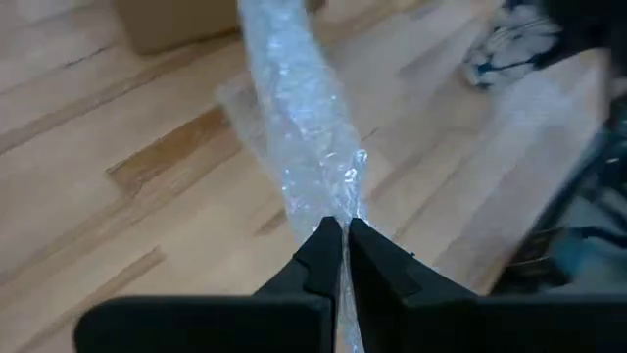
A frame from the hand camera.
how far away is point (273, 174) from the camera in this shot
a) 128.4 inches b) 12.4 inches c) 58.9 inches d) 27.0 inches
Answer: b
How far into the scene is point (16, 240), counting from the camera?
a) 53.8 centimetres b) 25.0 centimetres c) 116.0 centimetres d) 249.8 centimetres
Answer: b
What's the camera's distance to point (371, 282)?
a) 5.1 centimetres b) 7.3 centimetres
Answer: b
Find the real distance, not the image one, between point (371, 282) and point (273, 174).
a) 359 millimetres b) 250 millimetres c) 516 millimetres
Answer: b
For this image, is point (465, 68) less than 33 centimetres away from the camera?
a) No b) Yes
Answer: a
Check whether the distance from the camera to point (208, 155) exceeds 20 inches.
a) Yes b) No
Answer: b
